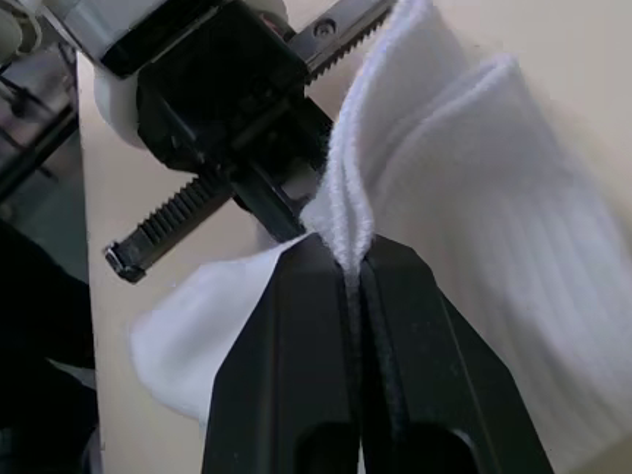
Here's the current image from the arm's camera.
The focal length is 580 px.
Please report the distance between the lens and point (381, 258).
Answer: Estimated at 80 millimeters.
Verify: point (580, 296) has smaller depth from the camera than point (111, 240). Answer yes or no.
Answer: yes
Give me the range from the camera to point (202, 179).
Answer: I'd estimate 154 millimeters.
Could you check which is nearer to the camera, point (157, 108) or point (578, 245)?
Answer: Point (578, 245), it seems.
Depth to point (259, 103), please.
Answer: It's roughly 138 millimeters from the lens.
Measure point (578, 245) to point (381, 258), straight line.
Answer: The distance is about 59 millimeters.
